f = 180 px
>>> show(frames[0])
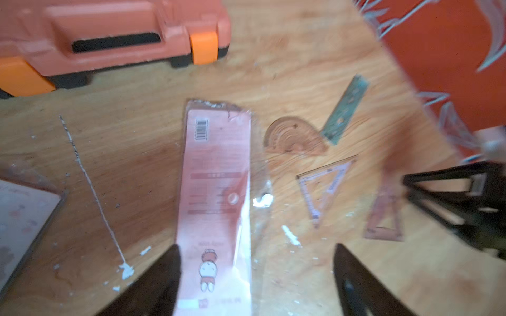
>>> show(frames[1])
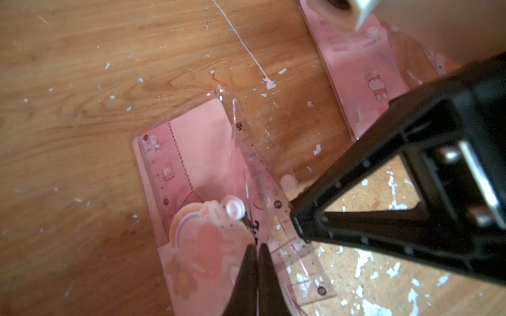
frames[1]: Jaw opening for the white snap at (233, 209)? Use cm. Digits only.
1.3
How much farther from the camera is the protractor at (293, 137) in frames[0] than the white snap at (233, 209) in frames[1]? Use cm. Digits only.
11.9
